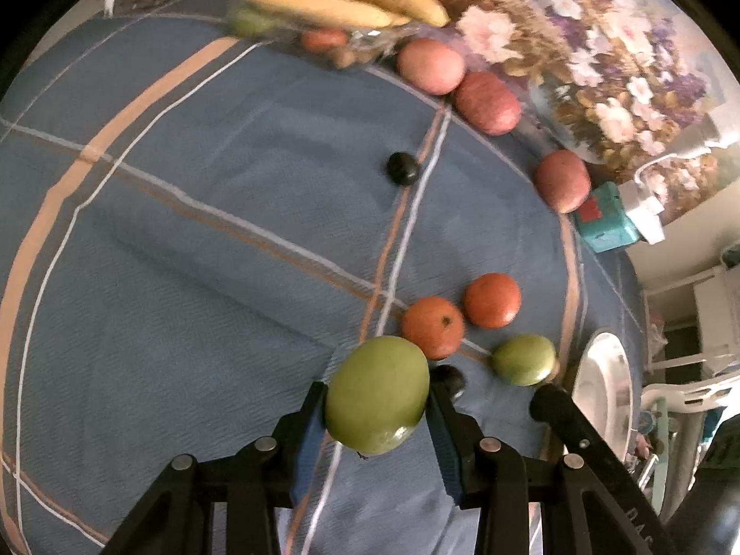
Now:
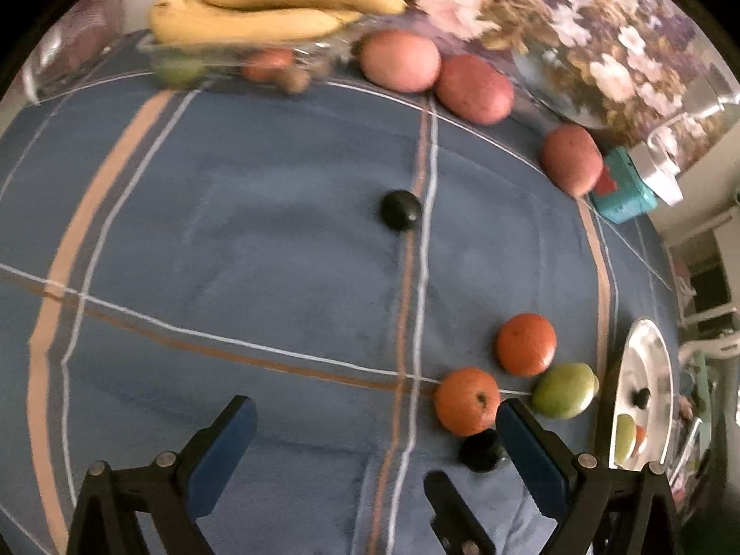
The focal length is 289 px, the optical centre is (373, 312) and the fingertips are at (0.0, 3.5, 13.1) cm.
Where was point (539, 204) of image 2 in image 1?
[525, 205]
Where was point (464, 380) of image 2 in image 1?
[431, 303]
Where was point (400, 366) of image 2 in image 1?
[377, 282]
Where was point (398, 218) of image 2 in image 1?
[400, 175]
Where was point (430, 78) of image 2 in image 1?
[452, 85]
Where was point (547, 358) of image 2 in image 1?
[509, 315]
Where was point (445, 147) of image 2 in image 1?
[451, 138]
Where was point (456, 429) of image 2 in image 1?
[418, 345]
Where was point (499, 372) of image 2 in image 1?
[463, 319]
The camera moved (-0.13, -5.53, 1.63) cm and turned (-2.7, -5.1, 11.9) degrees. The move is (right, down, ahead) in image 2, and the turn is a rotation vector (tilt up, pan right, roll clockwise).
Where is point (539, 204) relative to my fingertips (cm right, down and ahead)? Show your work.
Same point in image 1: (525, 205)
Lens distortion: too large to triangulate
Depth by eye ≈ 22.0 cm
Right of the camera ≈ 15.3 cm
Down from the camera ≈ -10.0 cm
From the fingertips = (right, down, depth) − fingertips = (15.3, -10.0, 22.0) − (0.0, 3.5, 13.1) = (15.3, -13.5, 8.9) cm
Between the fingers? no
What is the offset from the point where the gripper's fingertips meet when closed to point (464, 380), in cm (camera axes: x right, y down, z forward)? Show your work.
Same point in image 1: (431, 303)
Lens distortion: small
With the camera's turn undone = (431, 303) rotated by (2.7, 5.1, -11.9) degrees = (454, 274)
Disparity in y = 274 − 380 = -106 px
Pixels from centre = 274 − 312 = -38 px
Depth = (focal length × move down − pixels from centre × move ahead) ÷ disparity = (289 × (-5.53) − (-38) × 1.63) ÷ (-106) = (-1598.17 − (-61.94)) ÷ (-106) = -1536.23 ÷ (-106) = 14.5 cm
Right of the camera ≈ 4.8 cm
Down from the camera ≈ 3.6 cm
From the fingertips = (right, down, depth) − fingertips = (4.8, 3.6, 14.5) − (0.0, 3.5, 13.1) = (4.8, 0.1, 1.4) cm
Between the fingers? maybe
